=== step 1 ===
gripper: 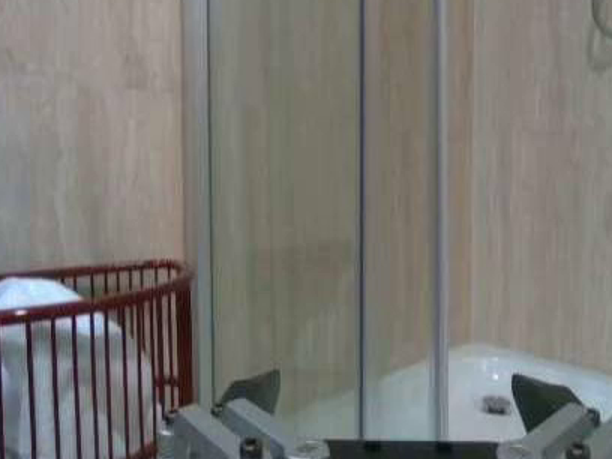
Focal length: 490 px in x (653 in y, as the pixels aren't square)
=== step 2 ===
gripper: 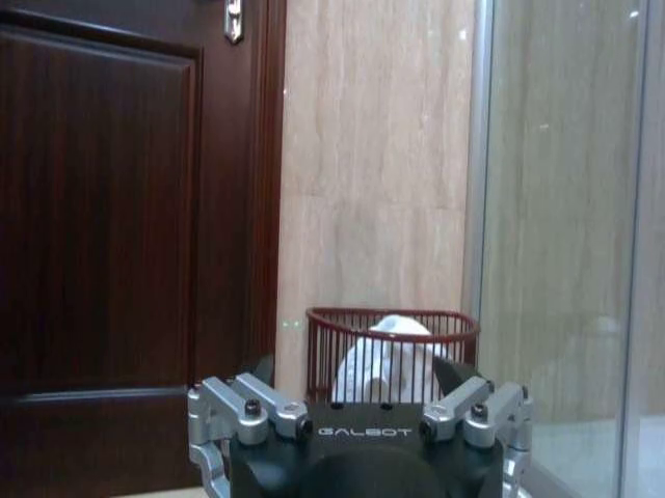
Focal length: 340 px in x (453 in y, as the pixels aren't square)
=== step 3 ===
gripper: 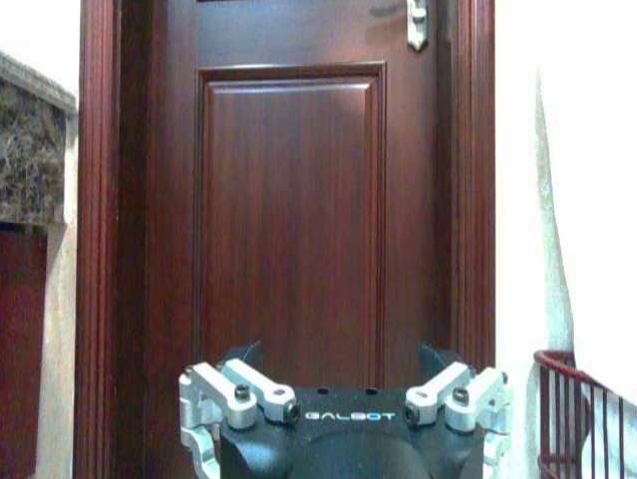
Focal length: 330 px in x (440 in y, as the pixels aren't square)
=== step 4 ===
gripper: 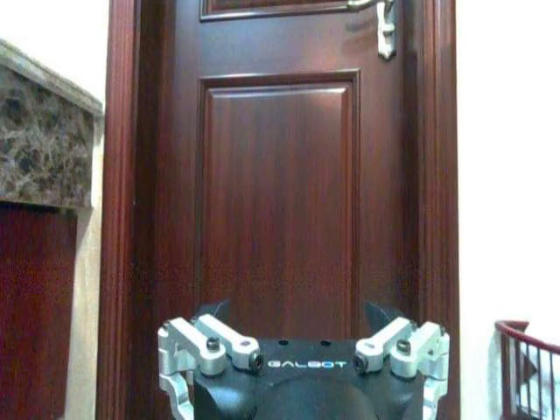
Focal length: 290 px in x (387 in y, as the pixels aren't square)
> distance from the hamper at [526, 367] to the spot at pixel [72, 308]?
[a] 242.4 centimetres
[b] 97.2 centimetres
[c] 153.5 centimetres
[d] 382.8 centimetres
[b]
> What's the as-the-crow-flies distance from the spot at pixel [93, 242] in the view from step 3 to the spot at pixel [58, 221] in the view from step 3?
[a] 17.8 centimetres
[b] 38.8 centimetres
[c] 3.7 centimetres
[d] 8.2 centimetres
[d]
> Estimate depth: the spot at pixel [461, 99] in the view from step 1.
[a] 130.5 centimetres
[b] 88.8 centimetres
[a]
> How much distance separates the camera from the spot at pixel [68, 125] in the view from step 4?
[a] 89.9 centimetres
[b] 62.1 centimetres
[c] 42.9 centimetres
[b]
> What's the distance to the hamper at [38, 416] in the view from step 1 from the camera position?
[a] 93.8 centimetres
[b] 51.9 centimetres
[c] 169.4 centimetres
[b]
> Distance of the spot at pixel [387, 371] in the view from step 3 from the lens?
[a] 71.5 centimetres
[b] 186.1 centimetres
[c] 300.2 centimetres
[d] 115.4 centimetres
[a]
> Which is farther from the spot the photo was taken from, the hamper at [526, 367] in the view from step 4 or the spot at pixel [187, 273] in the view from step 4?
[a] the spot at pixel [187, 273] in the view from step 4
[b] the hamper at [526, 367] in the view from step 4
[a]
